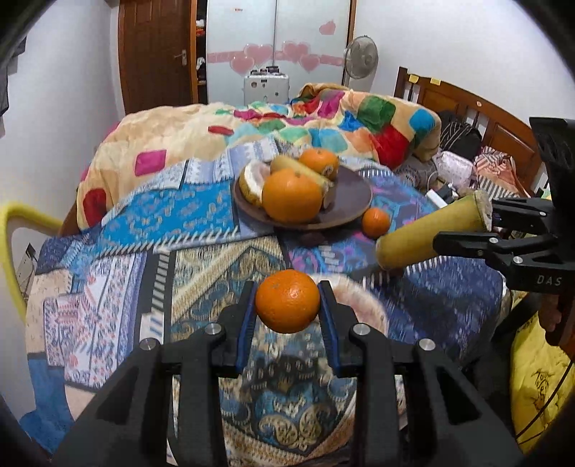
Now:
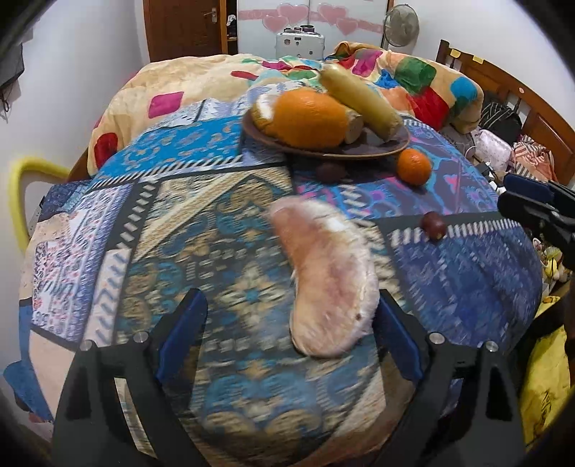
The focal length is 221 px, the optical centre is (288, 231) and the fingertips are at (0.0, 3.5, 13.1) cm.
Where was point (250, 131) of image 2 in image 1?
[242, 204]
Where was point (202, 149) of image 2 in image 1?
[203, 221]
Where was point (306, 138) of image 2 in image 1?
[292, 215]
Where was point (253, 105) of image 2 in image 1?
[239, 176]
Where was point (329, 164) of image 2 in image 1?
[309, 233]
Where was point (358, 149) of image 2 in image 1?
[331, 214]
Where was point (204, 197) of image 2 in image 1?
[217, 267]
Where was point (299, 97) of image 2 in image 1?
[284, 183]
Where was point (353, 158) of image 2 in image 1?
[328, 227]
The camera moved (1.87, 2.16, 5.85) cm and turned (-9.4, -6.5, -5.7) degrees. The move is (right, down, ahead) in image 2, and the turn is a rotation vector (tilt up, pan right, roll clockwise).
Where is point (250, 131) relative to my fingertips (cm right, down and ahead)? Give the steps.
Match in image 1: (242, 204)
Lens distortion: too large to triangulate
Depth by eye ≈ 20.2 cm
Right of the camera ≈ -3.8 cm
Down from the camera ≈ -10.0 cm
Offset = (right, down, depth) − fingertips = (-3.8, -10.0, 20.2) − (0.0, 3.5, 13.1) = (-3.8, -13.5, 7.1) cm
Between the fingers? no
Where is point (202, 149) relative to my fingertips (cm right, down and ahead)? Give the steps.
Match in image 1: (203, 221)
Lens distortion: too large to triangulate
Depth by eye ≈ 21.5 cm
Right of the camera ≈ -9.3 cm
Down from the camera ≈ -8.9 cm
Offset = (right, down, depth) − fingertips = (-9.3, -8.9, 21.5) − (0.0, 3.5, 13.1) = (-9.3, -12.4, 8.4) cm
Between the fingers? no
